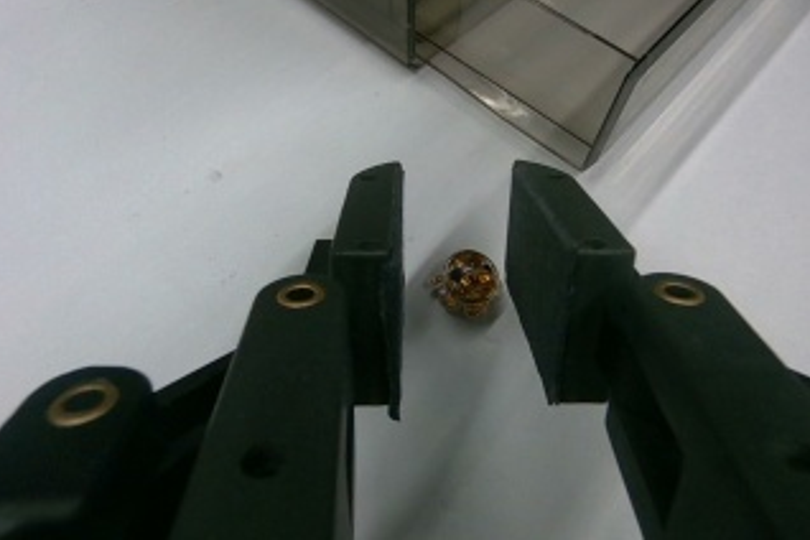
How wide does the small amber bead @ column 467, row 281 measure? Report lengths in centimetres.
1.3 cm.
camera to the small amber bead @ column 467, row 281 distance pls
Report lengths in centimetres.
10.6 cm.
